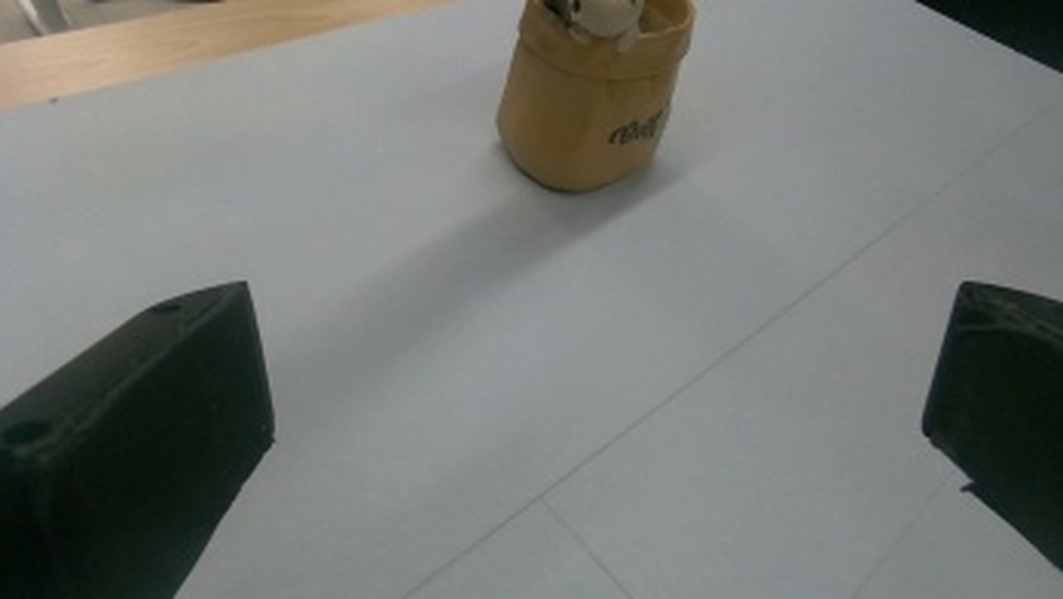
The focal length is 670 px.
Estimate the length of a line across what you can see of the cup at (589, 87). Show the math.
Actual span ≈ 7.7 cm
Endpoints: (511, 68), (671, 108)
Span in pixels = √((671 - 511)² + (108 - 68)²) = 165 px
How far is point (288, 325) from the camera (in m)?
0.252
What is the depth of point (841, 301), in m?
0.308
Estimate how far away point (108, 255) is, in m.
0.259
